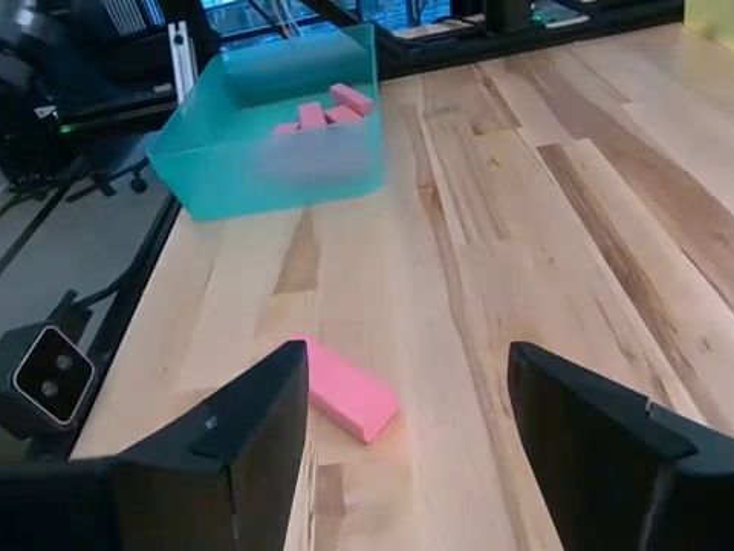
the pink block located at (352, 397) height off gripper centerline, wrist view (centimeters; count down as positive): 8.7
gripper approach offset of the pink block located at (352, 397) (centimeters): 11.4
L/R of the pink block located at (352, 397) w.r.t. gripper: left
